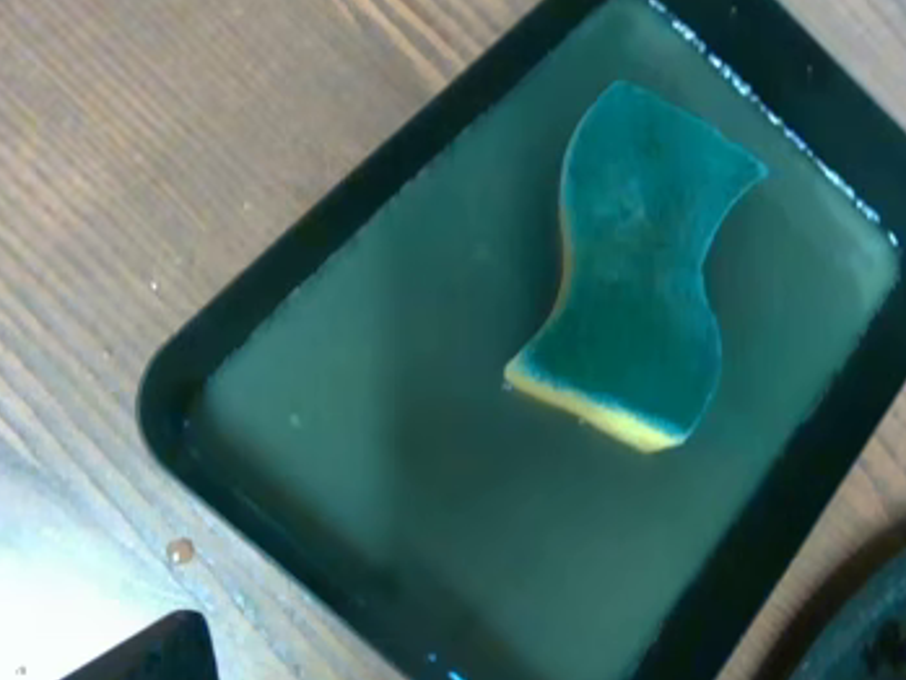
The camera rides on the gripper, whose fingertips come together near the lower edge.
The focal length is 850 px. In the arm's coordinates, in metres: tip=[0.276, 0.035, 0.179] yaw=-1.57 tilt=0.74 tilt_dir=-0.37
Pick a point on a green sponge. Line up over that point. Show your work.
Green sponge: pixel (619, 362)
Where the gripper would land: (350, 592)
Offset right in the picture ~ 0.079 m
Offset up in the picture ~ 0.074 m
Picture right, in the arm's axes = (cos(yaw), sin(yaw)) = (cos(-1.57), sin(-1.57)) = (0.001, -1.000)
Picture up, in the arm's axes = (-sin(yaw), cos(yaw)) = (1.000, 0.001)
Move = offset right * picture right + offset up * picture up = 0.079 * (0.001, -1.000) + 0.074 * (1.000, 0.001) = (0.074, -0.079) m
Target = tip + move = (0.276, 0.035) + (0.074, -0.079) = (0.350, -0.044) m
Length of the move = sqrt(0.074**2 + (-0.079)**2) = 0.108 m
Already lined up (within 0.02 m)? 0.108 >= 0.02, so no
